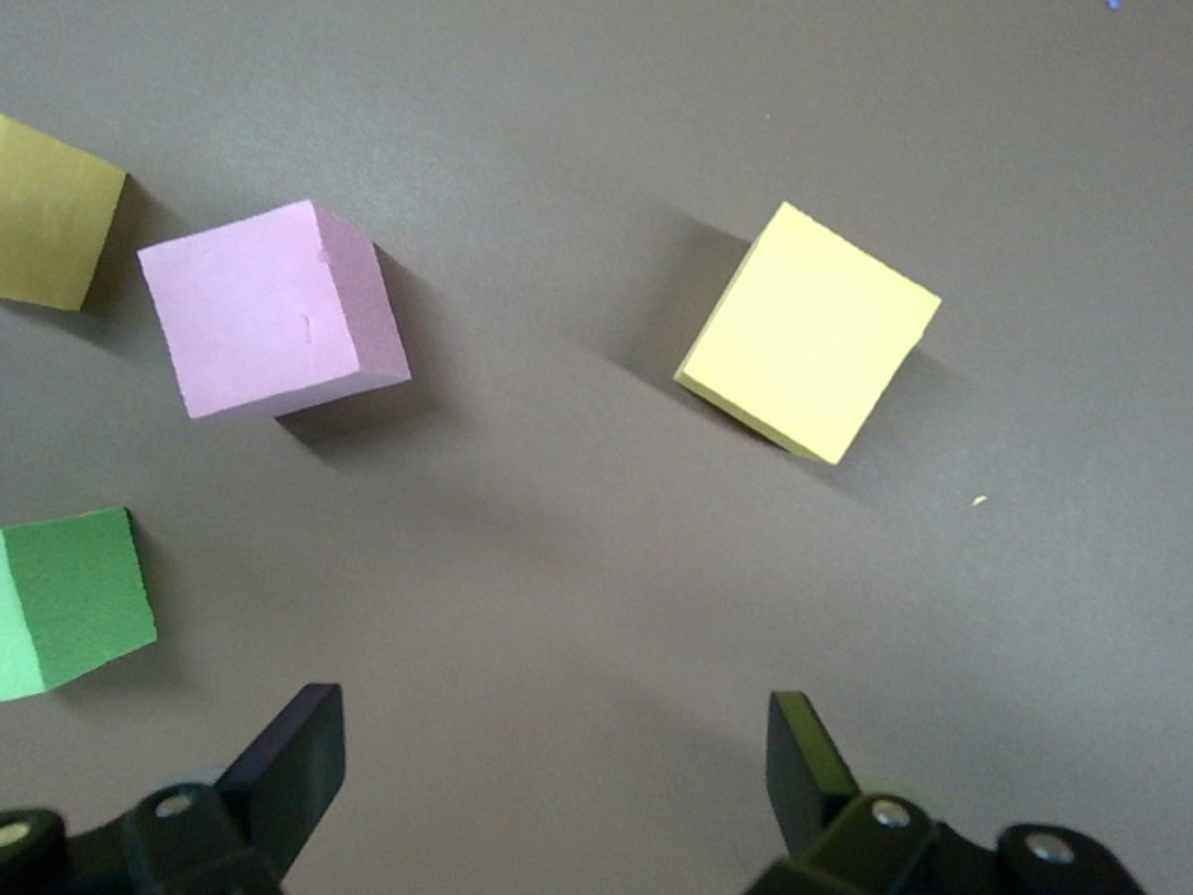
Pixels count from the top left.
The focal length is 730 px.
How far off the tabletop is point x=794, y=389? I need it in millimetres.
60 mm.

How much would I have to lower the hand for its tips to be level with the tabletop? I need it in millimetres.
137 mm.

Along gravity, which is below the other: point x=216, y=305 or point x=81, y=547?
Point x=81, y=547.

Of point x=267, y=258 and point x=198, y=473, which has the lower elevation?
Point x=198, y=473.

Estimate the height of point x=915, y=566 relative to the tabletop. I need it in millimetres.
0 mm.

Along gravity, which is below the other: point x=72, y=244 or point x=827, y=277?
Point x=72, y=244.

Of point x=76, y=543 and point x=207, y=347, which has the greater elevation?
Point x=207, y=347.

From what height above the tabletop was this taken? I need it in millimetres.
296 mm.

